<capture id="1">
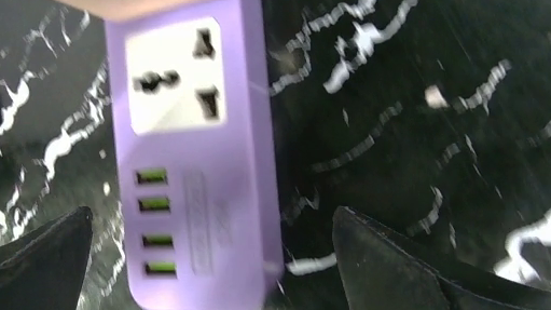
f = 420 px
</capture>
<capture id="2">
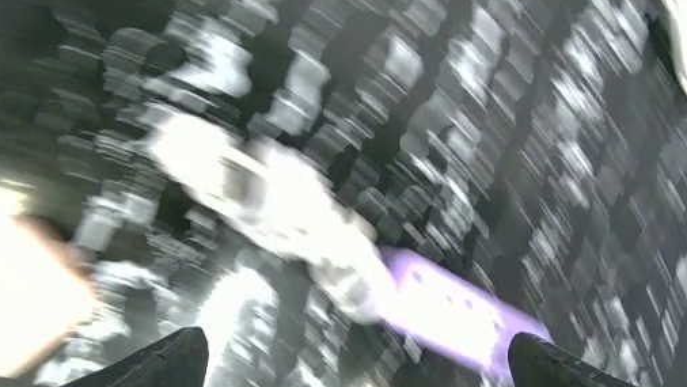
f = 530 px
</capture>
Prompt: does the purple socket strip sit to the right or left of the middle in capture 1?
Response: Left

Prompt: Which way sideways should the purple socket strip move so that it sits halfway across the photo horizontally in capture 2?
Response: Left

